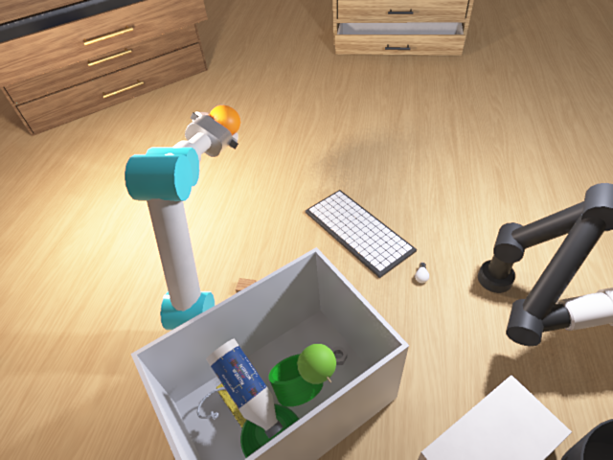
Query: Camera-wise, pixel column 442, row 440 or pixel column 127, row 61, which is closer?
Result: Pixel column 442, row 440, it seems.
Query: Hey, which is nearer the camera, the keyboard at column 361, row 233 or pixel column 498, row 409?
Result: Should be pixel column 498, row 409.
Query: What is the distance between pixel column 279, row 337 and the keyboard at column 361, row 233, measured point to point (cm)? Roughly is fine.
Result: Best guess: 36 cm.
